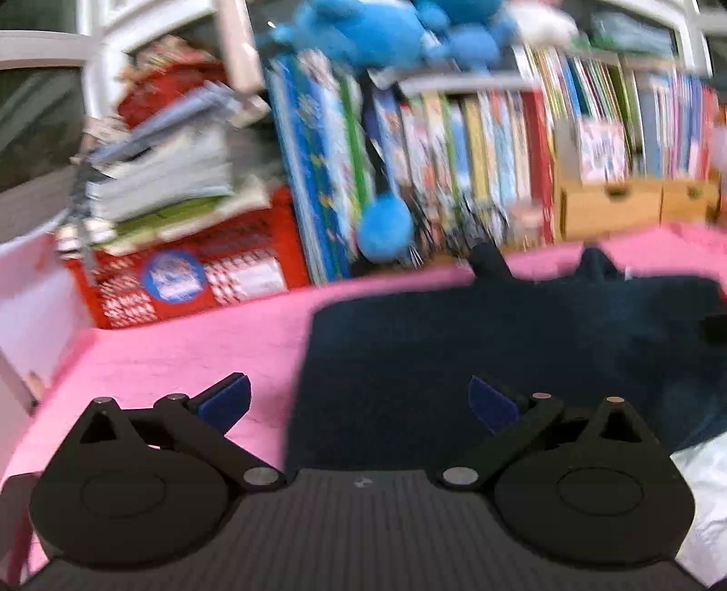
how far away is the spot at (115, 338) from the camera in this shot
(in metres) Close to 0.394 metres.
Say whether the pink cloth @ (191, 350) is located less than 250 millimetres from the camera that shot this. nope
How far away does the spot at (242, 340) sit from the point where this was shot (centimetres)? It's 34.7 centimetres away.
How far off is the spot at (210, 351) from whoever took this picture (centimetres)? The camera is 33.9 centimetres from the spot at (210, 351).
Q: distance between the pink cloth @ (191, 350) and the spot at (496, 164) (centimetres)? I get 45.7 centimetres.
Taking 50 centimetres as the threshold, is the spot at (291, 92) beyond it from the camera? nope
